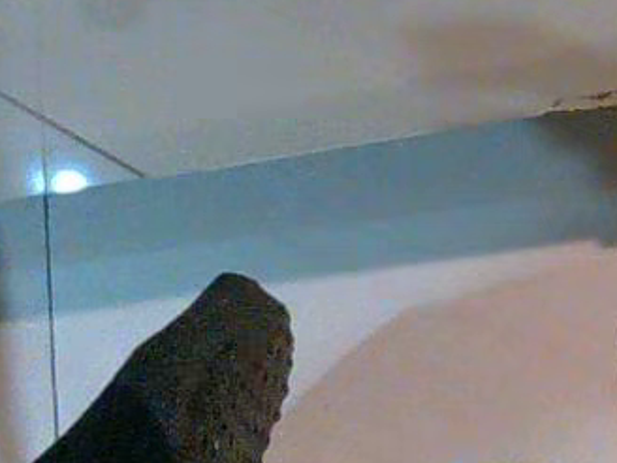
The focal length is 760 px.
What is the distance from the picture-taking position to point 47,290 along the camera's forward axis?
2.450 ft

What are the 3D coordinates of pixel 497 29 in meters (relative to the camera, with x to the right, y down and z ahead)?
(0.105, -0.112, 0.411)

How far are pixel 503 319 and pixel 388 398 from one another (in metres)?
0.123

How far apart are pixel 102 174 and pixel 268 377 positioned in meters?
0.543

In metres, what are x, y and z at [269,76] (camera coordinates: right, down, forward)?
(-0.022, -0.091, 0.452)

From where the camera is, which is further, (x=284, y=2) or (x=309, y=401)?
(x=309, y=401)

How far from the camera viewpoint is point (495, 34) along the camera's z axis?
0.418m

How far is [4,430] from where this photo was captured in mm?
741

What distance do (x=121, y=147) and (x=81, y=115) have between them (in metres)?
0.062

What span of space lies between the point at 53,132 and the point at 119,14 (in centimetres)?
17.0

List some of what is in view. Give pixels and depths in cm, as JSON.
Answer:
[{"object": "glossy floor", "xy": [437, 290], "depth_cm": 64.9}]

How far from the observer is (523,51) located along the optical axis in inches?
17.42

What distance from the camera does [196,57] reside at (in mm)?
425

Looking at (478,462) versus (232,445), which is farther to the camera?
(478,462)

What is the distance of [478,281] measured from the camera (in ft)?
2.100

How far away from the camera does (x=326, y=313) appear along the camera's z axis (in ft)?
2.204

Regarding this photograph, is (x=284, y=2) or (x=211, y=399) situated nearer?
(x=211, y=399)

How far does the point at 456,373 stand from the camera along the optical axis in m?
0.641
